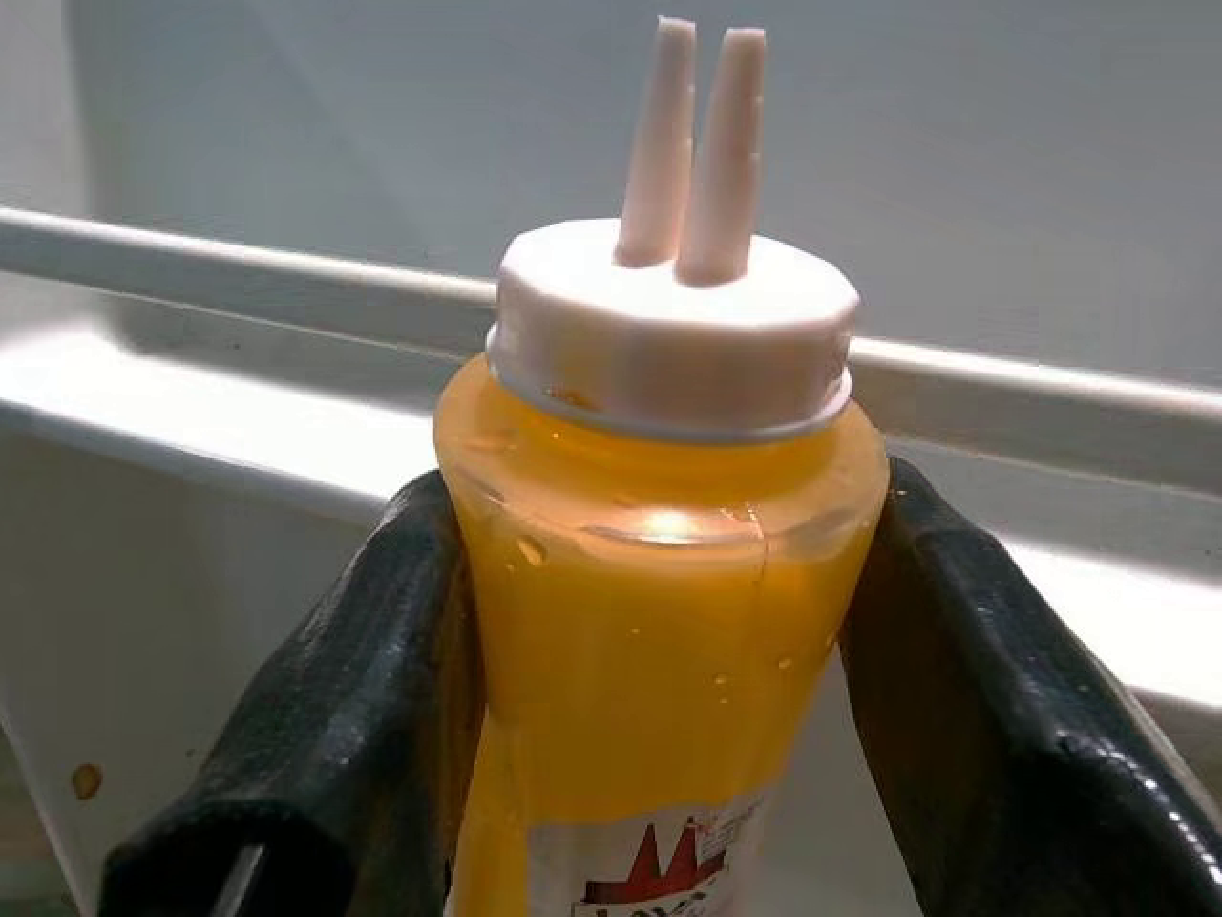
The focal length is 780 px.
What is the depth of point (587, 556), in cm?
6.4
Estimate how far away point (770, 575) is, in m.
0.065
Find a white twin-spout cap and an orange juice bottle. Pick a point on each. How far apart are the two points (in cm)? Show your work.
White twin-spout cap: at (659, 323), depth ≈ 5.9 cm
Orange juice bottle: at (663, 467), depth ≈ 6.5 cm
Difference in the image plane ≈ 1.1 cm
Depth difference = 6.5 - 5.9 = 0.6 cm
Total distance = √(difference in the image plane² + depth difference²) = √(1.1² + 0.6²) = 1.3 cm
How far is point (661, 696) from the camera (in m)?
0.071
